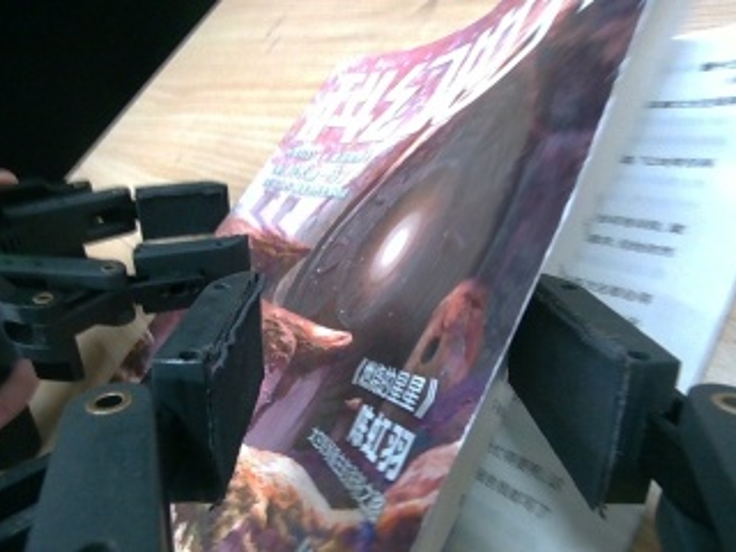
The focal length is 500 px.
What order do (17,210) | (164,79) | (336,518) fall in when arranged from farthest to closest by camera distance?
(164,79), (17,210), (336,518)

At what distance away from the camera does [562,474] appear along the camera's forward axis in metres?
0.10

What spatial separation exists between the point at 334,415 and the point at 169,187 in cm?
14.2

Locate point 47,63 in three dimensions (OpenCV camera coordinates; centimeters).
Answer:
(-34.5, -22.9, 51.8)

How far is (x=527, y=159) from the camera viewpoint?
0.12m

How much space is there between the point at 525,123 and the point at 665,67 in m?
0.05

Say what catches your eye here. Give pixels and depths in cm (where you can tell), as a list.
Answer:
- inner page (686, 148): 13.7 cm
- lifted cover (433, 231)

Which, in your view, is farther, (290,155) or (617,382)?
(290,155)

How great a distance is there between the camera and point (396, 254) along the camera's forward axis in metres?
0.15

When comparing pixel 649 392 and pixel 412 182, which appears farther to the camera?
pixel 412 182

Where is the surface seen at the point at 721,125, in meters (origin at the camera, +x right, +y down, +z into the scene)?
(0.093, -0.040, 0.135)

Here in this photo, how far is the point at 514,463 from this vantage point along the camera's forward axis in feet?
0.36

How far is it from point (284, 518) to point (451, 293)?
0.227ft

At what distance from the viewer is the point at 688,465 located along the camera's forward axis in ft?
0.21

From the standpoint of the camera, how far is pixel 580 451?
3.13 inches

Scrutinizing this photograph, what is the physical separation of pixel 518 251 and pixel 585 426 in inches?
1.34

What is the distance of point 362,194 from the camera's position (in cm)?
17.9

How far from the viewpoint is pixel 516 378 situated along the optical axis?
0.10 m
